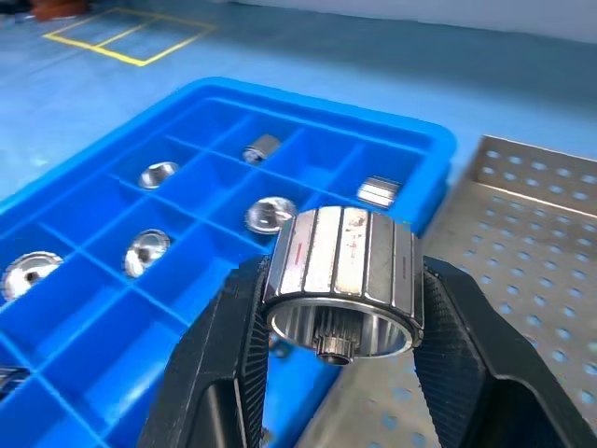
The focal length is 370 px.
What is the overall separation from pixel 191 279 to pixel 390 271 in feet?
0.645

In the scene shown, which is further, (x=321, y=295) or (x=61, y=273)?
(x=61, y=273)

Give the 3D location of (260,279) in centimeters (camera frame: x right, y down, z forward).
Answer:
(-0.7, 1.2, 8.0)

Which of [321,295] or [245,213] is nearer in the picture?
[321,295]

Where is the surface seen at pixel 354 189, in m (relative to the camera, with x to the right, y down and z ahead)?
(0.045, -0.025, 0.272)

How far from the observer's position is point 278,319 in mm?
83

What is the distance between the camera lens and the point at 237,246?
0.776ft

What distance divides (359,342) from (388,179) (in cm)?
20.7

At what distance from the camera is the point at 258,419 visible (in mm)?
72

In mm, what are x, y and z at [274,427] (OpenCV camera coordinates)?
(-6, 76, 137)

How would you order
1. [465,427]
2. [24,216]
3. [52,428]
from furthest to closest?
[24,216]
[52,428]
[465,427]

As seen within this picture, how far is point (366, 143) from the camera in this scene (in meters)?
0.268

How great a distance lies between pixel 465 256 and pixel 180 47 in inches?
21.70

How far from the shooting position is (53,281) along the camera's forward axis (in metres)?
0.230

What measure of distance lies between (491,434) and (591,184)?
0.860 feet

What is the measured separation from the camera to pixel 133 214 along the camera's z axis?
0.258 meters

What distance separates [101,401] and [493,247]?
0.264 meters

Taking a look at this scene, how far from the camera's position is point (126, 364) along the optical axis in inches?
8.64

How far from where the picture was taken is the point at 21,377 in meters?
0.202

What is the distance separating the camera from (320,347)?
0.271ft

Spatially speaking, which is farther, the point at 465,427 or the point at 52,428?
the point at 52,428

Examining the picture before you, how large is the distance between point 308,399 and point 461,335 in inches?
3.92

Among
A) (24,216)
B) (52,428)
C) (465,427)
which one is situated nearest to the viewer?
(465,427)
